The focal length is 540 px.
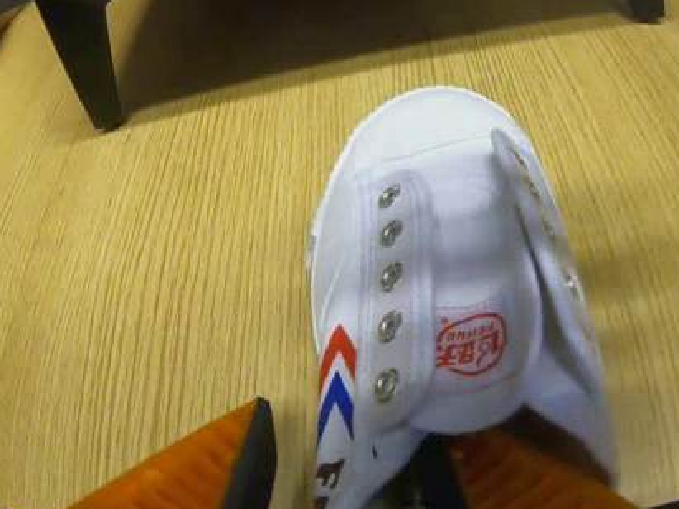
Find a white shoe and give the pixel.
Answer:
[443, 301]

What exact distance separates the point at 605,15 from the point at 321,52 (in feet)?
0.519

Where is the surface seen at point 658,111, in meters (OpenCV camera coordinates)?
(0.142, -0.068, 0.202)

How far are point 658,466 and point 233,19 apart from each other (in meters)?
0.349

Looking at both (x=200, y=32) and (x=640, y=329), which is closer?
(x=640, y=329)

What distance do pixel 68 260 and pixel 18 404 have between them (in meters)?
0.087

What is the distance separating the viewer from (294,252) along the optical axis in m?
0.216

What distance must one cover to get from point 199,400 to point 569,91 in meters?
0.217

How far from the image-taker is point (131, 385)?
0.207m

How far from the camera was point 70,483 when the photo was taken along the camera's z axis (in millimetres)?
189

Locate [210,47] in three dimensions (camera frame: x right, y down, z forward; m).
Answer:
(-0.080, -0.143, 0.301)

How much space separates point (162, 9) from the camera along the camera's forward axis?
0.344 meters

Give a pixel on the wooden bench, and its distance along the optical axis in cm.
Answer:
(66, 285), 24.1 cm

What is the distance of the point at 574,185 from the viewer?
19.8cm

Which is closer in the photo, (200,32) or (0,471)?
(0,471)

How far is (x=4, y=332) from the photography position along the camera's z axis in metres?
0.237

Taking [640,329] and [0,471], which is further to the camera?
[0,471]

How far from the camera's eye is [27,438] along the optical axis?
20.4 cm

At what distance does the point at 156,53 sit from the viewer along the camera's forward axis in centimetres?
31.5
